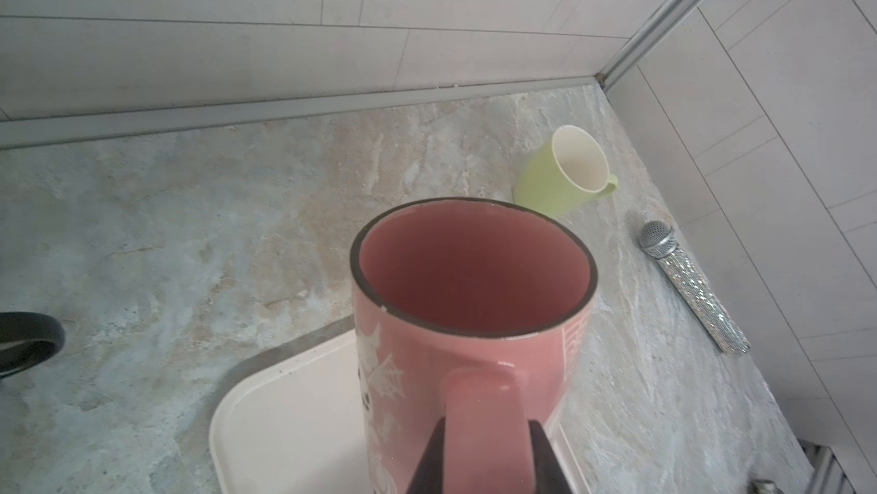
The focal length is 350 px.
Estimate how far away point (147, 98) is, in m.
0.309
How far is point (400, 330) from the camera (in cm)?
9.2
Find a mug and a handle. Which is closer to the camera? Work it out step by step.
Mug: pixel (580, 169), depth ≈ 42.4 cm
Handle: pixel (490, 477), depth ≈ 6.8 cm
Depths: 6.8 < 42.4
Answer: handle
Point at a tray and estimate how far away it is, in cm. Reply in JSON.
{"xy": [286, 436], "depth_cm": 26.5}
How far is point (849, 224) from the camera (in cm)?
49.6
